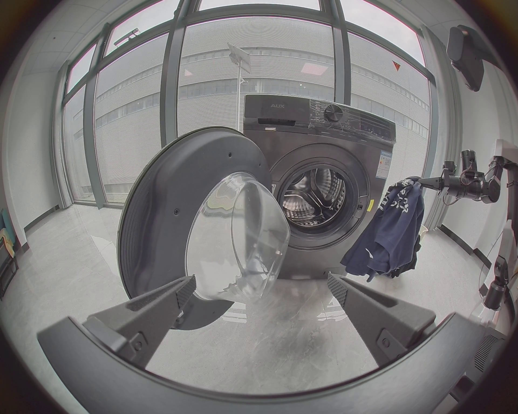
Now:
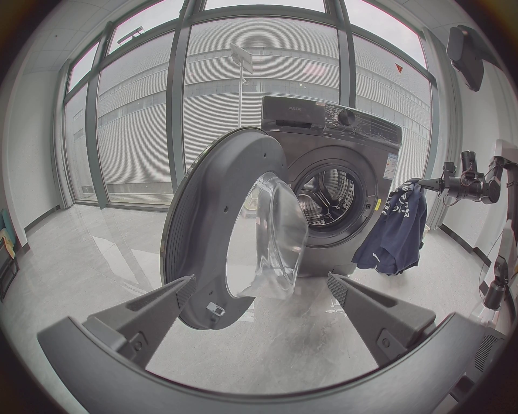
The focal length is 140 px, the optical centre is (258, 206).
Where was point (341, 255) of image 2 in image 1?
[333, 257]
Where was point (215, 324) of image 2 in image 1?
[180, 325]
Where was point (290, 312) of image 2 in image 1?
[278, 316]
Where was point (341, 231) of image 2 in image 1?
[333, 232]
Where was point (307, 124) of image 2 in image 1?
[292, 121]
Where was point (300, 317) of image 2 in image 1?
[287, 321]
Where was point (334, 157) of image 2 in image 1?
[322, 155]
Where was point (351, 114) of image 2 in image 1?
[338, 110]
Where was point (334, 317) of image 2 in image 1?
[323, 321]
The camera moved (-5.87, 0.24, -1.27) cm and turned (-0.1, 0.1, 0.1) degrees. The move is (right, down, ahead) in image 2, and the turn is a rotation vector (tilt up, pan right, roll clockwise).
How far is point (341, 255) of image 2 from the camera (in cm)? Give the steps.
Same point in image 1: (333, 257)
Lens distortion: too large to triangulate
Depth by eye ≈ 63.2 cm
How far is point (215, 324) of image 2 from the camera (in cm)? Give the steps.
Same point in image 1: (180, 325)
Lens distortion: too large to triangulate
Depth by eye ≈ 18.8 cm
